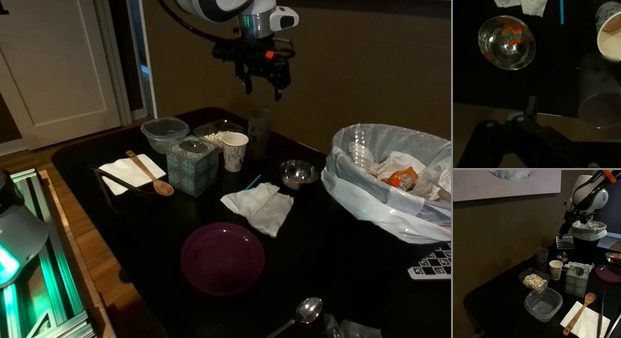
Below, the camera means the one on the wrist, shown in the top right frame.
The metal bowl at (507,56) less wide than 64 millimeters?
No.
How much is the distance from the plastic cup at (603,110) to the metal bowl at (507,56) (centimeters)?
~24.1 centimeters.
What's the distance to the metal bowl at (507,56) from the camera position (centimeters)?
~39.4 centimeters.
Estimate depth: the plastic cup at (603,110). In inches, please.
~12.2 inches.
